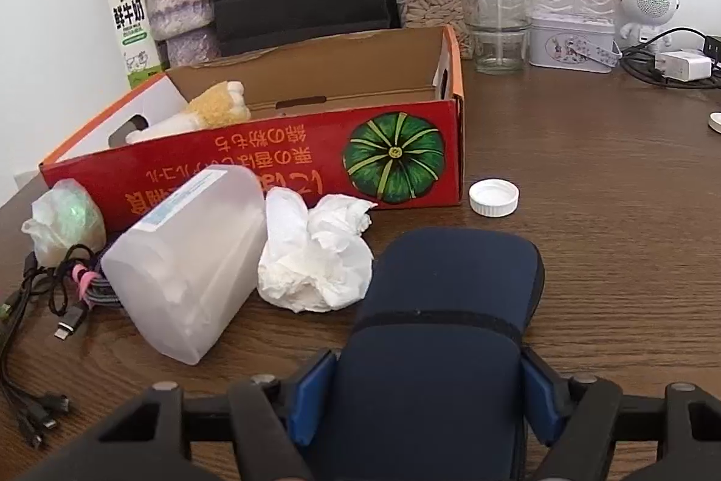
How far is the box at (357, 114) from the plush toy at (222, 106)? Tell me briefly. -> Somewhere around 7.0 inches.
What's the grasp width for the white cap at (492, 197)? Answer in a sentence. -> My estimate is 1.2 inches.
